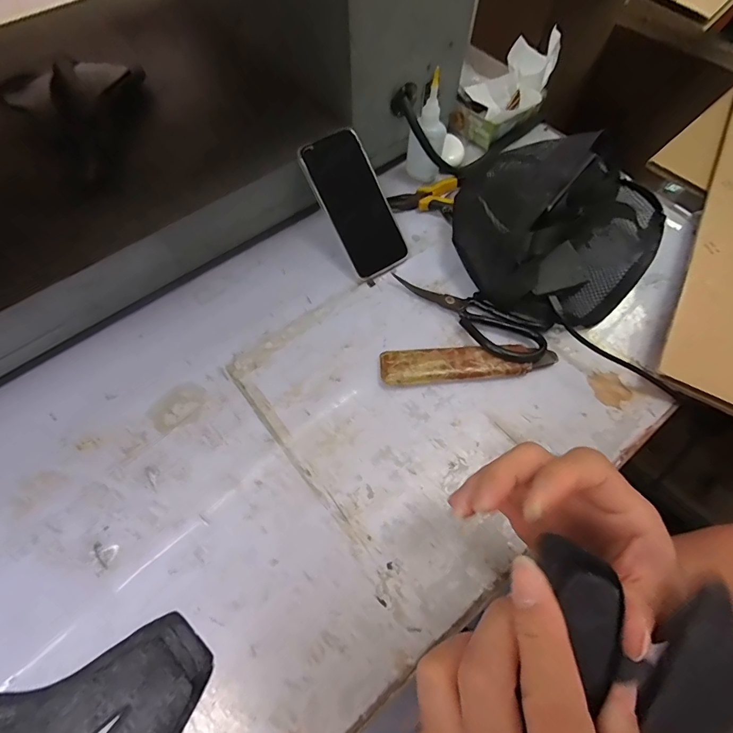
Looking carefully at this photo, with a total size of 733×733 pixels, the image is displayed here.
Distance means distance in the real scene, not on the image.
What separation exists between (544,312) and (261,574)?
387 mm

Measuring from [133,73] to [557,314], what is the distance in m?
0.60

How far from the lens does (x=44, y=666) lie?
0.32 m

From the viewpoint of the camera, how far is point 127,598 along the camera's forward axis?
34.4cm

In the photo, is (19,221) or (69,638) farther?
(19,221)

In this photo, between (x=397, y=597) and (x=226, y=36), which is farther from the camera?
(x=226, y=36)

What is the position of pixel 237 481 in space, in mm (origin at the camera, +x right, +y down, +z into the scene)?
(-126, 112, 389)

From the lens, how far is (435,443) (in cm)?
40.3

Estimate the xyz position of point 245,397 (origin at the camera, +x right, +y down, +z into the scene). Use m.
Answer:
(-0.129, 0.033, 0.426)

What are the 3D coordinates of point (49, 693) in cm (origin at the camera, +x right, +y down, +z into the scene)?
(-25.1, 25.8, 31.4)

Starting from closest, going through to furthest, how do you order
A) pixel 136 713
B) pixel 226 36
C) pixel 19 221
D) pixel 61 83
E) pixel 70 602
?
pixel 136 713, pixel 70 602, pixel 19 221, pixel 61 83, pixel 226 36

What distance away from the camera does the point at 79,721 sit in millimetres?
306

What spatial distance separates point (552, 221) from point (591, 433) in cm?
23.3

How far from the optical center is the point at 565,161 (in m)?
0.49

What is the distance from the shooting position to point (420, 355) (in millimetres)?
430

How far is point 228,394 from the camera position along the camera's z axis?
427mm

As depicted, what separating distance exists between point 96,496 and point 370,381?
11.43 inches

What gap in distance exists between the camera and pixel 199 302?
1.576 feet

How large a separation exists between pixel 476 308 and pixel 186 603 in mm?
409

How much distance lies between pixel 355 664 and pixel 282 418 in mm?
224

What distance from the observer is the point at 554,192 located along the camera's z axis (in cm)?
46.7

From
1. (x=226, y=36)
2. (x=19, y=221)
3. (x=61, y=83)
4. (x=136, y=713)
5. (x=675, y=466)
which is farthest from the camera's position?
(x=675, y=466)

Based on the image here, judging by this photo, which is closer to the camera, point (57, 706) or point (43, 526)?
point (57, 706)
